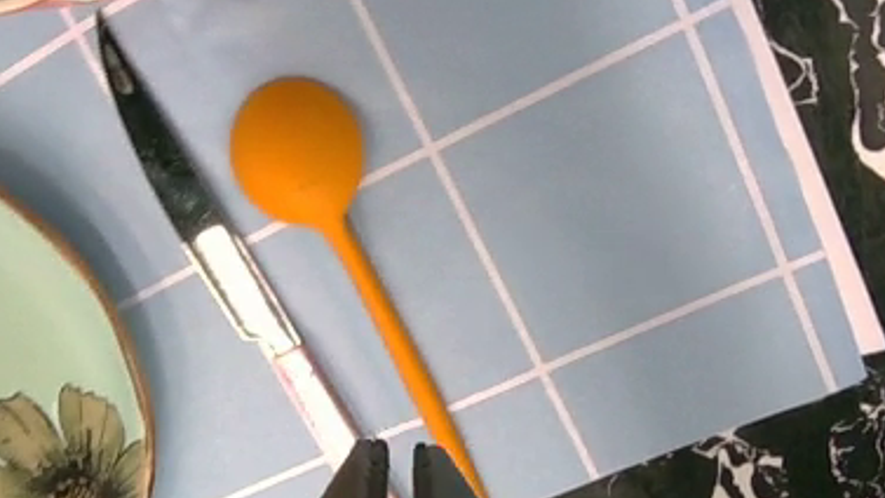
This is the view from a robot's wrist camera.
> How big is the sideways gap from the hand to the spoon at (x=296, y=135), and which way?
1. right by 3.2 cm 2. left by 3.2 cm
2
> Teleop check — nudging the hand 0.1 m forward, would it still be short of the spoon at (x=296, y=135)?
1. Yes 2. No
1
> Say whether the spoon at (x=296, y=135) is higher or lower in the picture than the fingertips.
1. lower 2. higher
2
